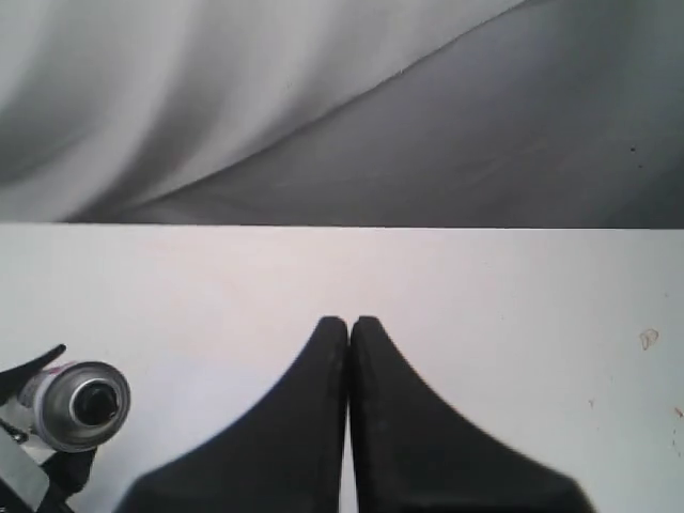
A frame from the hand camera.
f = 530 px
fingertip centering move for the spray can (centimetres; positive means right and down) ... -17.4, 15.2
